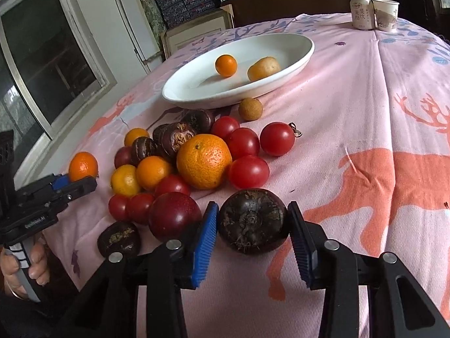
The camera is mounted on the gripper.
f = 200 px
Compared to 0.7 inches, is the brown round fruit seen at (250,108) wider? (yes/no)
Yes

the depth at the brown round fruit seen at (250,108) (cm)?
21.4 centimetres

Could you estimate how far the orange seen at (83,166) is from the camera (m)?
0.164 metres

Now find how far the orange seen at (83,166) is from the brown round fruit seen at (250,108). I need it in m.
0.203 metres

